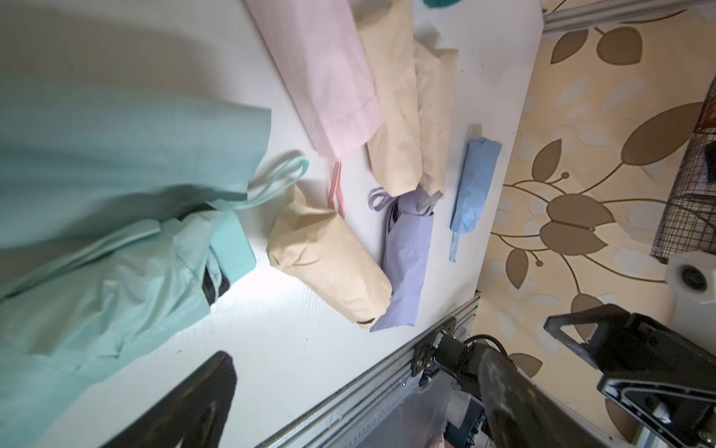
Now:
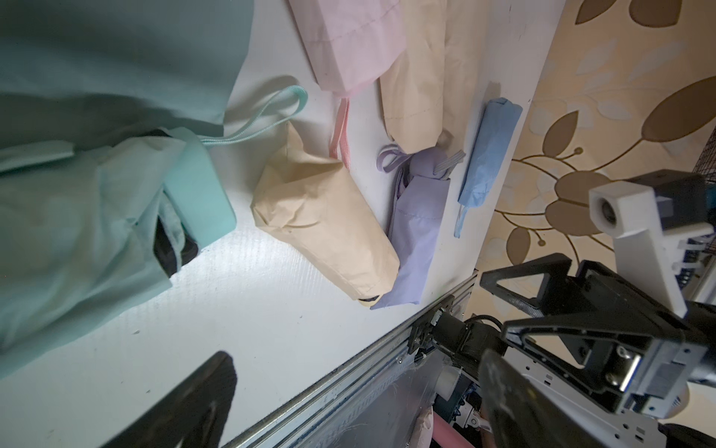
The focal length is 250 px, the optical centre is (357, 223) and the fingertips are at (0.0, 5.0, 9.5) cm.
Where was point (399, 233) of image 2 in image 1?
[392, 262]
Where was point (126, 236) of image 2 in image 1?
[189, 280]
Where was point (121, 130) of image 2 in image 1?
[181, 205]
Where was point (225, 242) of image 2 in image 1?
[247, 277]
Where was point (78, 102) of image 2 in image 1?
[160, 192]
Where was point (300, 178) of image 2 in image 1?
[303, 226]
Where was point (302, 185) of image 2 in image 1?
[305, 232]
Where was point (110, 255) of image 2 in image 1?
[179, 293]
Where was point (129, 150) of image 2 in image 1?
[192, 223]
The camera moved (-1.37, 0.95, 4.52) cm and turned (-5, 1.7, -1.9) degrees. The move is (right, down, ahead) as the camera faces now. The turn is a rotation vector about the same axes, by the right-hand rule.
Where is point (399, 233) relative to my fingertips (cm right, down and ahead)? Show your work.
Same point in image 1: (392, 262)
Lens distortion: small
Without the rotation = (392, 262) rotated by (5, -1.7, 1.9) degrees = (383, 241)
Parallax in x = 383 - 399 = -16 px
Pixels from centre = 383 - 357 = 26 px
Depth = (focal length * move right - pixels from centre * move ahead) / parallax = (250 * (-1.37) - 26 * 4.52) / (-16) = (-342.5 - 117.52) / (-16) = -460.02 / (-16) = 28.8 cm
Right of the camera = (x - centre x) * depth / focal length = (399 - 357) * 28.8 / 250 = 4.8 cm
Down from the camera = (y - centre y) * depth / focal length = (233 - 223) * 28.8 / 250 = 1.2 cm
From the fingertips = (right, down, depth) - fingertips = (4.8, 1.2, 28.8) - (0.0, 5.0, 9.5) = (4.8, -3.8, 19.3) cm
If I closed now, would that point be between the fingertips? no
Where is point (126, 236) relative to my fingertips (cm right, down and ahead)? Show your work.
Same point in image 1: (189, 280)
Lens distortion: small
Without the rotation = (189, 280) rotated by (5, -1.7, 1.9) degrees = (179, 253)
Parallax in x = 179 - 126 = 53 px
Pixels from centre = 179 - 357 = -178 px
Depth = (focal length * move right - pixels from centre * move ahead) / parallax = (250 * (-1.37) - (-178) * 4.52) / 53 = (-342.5 - (-804.56)) / 53 = 462.06 / 53 = 8.7 cm
Right of the camera = (x - centre x) * depth / focal length = (126 - 357) * 8.7 / 250 = -8.0 cm
Down from the camera = (y - centre y) * depth / focal length = (236 - 223) * 8.7 / 250 = 0.5 cm
From the fingertips = (right, down, depth) - fingertips = (-8.0, 0.5, 8.7) - (0.0, 5.0, 9.5) = (-8.0, -4.5, -0.8) cm
If I closed now, would that point be between the fingertips? no
